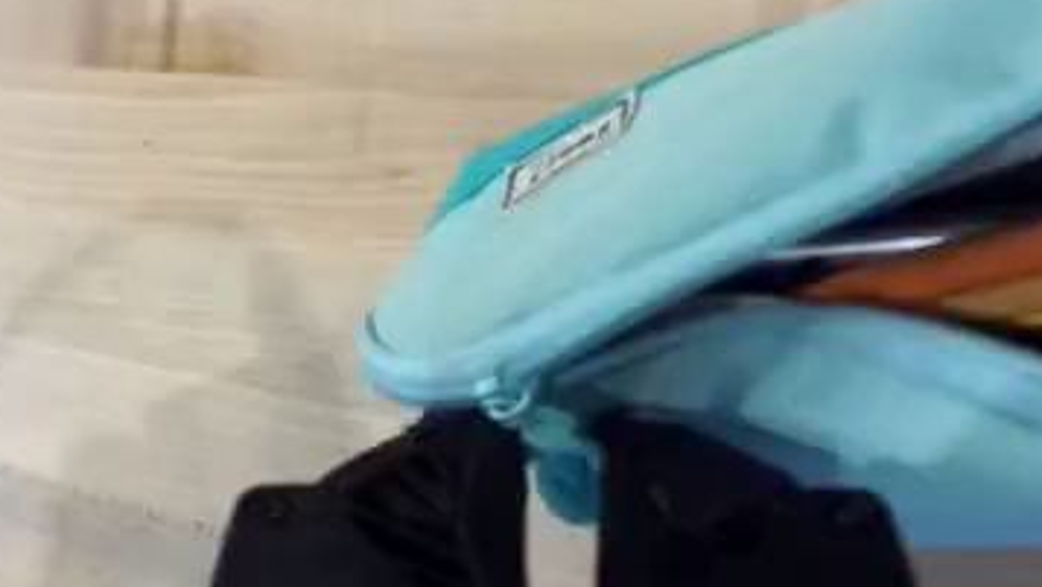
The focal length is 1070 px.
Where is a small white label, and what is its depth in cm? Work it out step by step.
Pixel: (602, 129)
Opposite edges: (507, 190), (638, 107)
Apparent size = √((638 − 507)² + (190 − 107)²) = 155 px
True size ≈ 3.3 cm
Distance from the camera = focal length × true size ÷ apparent size = 1070 × 3.3 ÷ 155 = 22.8 cm
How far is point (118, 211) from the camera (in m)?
0.342
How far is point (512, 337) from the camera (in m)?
0.199
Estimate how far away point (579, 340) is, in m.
0.196
